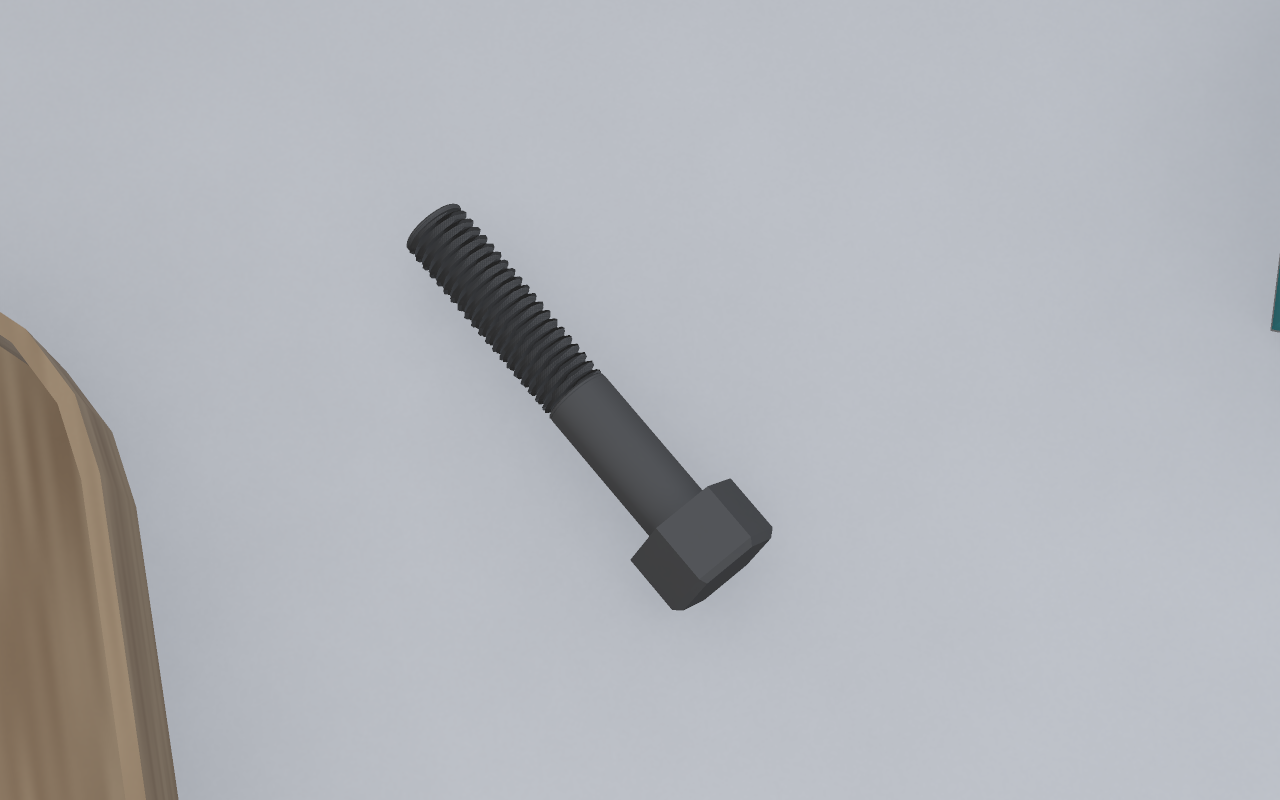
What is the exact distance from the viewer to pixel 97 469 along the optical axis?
0.915 feet

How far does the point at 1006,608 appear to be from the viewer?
0.970 feet

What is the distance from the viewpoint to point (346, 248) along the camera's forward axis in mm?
309

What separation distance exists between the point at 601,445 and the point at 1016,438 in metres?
0.060

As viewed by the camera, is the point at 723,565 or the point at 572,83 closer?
the point at 723,565

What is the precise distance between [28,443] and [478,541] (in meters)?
0.065

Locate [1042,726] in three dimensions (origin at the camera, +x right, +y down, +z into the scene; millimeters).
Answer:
(55, 45, 291)

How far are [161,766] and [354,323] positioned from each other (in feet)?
0.225

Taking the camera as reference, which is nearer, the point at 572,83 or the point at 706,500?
the point at 706,500

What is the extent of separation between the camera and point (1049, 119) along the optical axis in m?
0.314

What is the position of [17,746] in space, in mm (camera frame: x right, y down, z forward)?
(-85, 47, 287)

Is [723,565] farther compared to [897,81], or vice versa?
[897,81]

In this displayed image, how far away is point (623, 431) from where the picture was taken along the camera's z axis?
28.9 centimetres

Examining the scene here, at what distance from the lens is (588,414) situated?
290mm

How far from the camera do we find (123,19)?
0.318m

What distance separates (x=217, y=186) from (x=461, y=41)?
4.2 centimetres

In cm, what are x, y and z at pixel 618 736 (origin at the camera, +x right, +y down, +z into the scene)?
(-0.3, 4.6, 29.1)

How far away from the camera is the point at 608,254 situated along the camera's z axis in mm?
309

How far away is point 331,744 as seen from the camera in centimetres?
29.0

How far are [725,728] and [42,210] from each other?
12.5 centimetres

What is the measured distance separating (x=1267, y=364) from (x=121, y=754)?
0.552 ft
